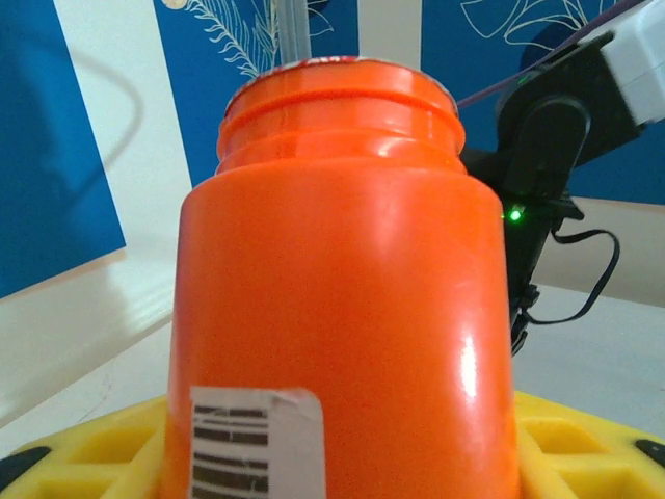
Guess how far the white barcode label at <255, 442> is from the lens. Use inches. 2.0 in, roughly.
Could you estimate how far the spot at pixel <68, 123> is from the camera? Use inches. Looks like 18.3 in.
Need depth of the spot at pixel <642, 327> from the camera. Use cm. Its depth is about 51.6 cm.
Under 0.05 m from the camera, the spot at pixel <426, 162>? No
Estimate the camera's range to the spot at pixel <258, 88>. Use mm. Roughly 65 mm from the viewpoint.
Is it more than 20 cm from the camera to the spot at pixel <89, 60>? Yes
